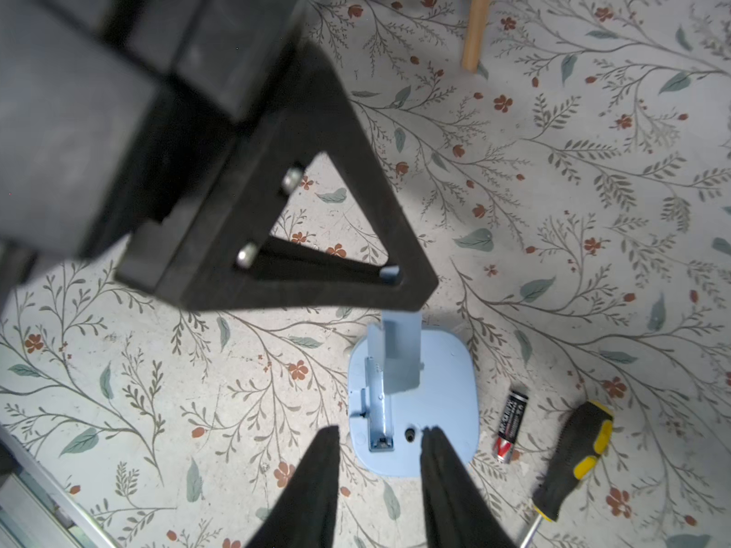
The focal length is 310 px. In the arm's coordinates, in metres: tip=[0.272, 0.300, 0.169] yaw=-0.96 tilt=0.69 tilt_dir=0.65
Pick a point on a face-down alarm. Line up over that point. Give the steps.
Face-down alarm: pixel (447, 379)
Spot straight below the gripper: (391, 382)
Gap right in the image ~ 0.038 m
Gap up in the image ~ 0.006 m
Image right, in the arm's axes = (cos(yaw), sin(yaw)) = (cos(-0.96), sin(-0.96)) = (0.574, -0.819)
Image up, in the arm's axes = (-sin(yaw), cos(yaw)) = (0.819, 0.574)
Move = gap right * image right + gap up * image up = 0.038 * (0.574, -0.819) + 0.006 * (0.819, 0.574) = (0.027, -0.028) m
Target = tip + move = (0.272, 0.300) + (0.027, -0.028) = (0.299, 0.272) m
Length of the move = sqrt(0.027**2 + (-0.028)**2) = 0.039 m
Lined up already (within 0.02 m)? 0.039 >= 0.02, so no
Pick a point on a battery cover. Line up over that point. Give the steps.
Battery cover: pixel (402, 353)
Spot straight below the gripper: (391, 382)
Gap right in the image ~ 0.006 m
Gap up in the image ~ 0.025 m
Image right, in the arm's axes = (cos(yaw), sin(yaw)) = (cos(-0.96), sin(-0.96)) = (0.574, -0.819)
Image up, in the arm's axes = (-sin(yaw), cos(yaw)) = (0.819, 0.574)
Move = gap right * image right + gap up * image up = 0.006 * (0.574, -0.819) + 0.025 * (0.819, 0.574) = (0.024, 0.009) m
Target = tip + move = (0.272, 0.300) + (0.024, 0.009) = (0.296, 0.309) m
Length of the move = sqrt(0.024**2 + 0.009**2) = 0.026 m
Lined up already (within 0.02 m)? 0.026 >= 0.02, so no
